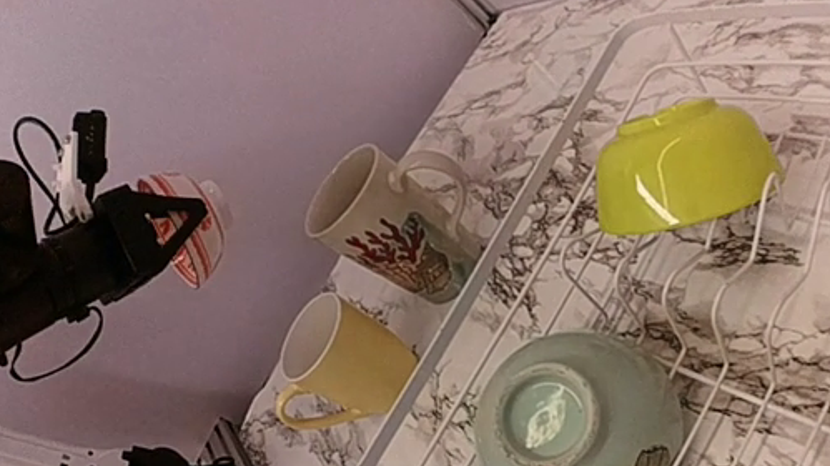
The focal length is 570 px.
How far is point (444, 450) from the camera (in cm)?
43.4
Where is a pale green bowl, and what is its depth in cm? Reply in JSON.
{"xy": [578, 416], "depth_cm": 25.7}
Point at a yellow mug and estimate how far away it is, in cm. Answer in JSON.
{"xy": [340, 355], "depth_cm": 43.2}
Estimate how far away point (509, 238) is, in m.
0.50
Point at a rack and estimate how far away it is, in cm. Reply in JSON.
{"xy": [820, 325], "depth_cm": 27.6}
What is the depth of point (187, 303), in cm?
70.0
